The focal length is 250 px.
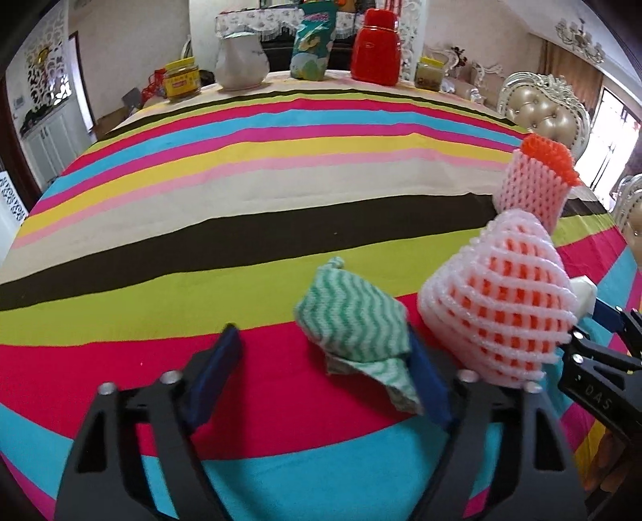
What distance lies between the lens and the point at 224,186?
200 millimetres

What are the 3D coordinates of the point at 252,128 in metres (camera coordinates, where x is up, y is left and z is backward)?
(0.176, 0.090, -0.279)

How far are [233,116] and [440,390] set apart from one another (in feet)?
1.331

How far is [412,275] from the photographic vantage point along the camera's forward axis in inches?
6.00

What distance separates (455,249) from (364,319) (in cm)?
12.0

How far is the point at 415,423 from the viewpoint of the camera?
0.097 metres

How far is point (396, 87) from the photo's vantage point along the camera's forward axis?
0.515 metres

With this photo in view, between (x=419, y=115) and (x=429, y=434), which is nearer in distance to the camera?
(x=429, y=434)

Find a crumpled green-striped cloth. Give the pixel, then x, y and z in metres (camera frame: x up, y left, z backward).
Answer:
(357,325), at (-0.023, -0.013, -0.088)

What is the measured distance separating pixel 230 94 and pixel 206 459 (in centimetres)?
57.1

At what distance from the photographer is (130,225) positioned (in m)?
0.167

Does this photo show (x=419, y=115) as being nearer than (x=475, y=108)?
Yes

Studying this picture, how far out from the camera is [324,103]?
13.99 inches

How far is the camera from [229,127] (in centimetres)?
28.5

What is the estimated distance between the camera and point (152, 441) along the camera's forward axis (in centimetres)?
7.9

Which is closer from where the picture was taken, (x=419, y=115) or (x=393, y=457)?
(x=393, y=457)

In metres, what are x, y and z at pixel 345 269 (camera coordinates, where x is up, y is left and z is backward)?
(-0.003, -0.015, -0.154)

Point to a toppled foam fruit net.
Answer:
[498,297]

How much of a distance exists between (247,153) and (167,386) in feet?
0.771

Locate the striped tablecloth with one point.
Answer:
(241,192)
